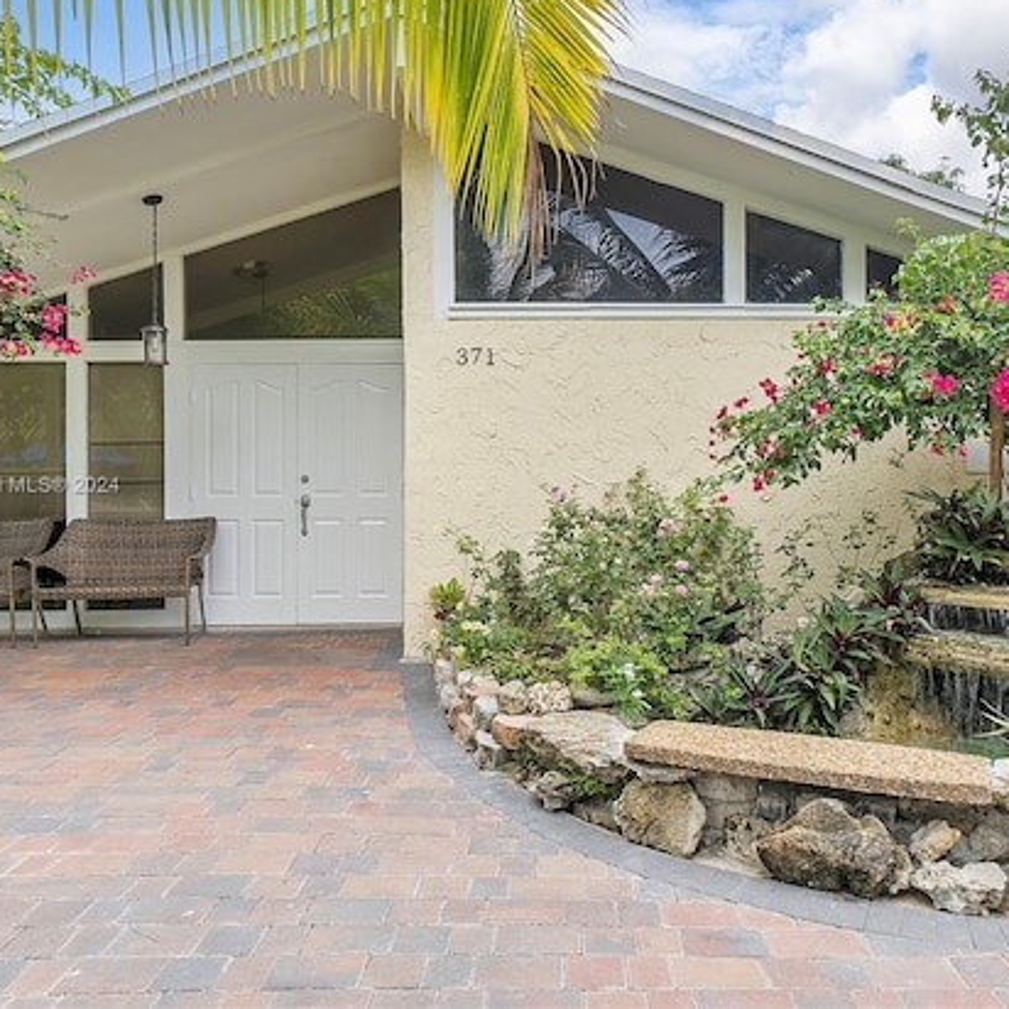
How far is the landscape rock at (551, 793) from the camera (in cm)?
350.8
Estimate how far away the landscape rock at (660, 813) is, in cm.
321.9
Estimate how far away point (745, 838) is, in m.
3.154
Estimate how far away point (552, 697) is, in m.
3.957
